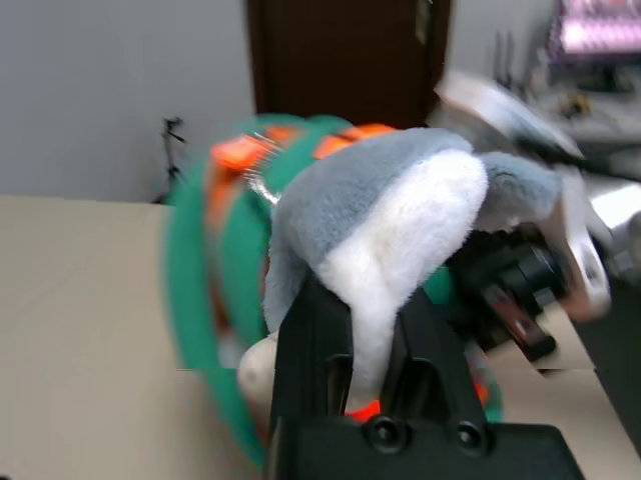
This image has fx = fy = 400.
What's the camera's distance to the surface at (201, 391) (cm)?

36.0 cm

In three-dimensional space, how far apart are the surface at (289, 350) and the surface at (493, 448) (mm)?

44 mm

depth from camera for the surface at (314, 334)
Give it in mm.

91 mm

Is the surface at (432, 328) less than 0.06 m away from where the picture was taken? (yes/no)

No

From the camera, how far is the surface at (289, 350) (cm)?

8.8 cm

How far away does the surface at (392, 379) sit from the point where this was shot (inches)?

3.8 in

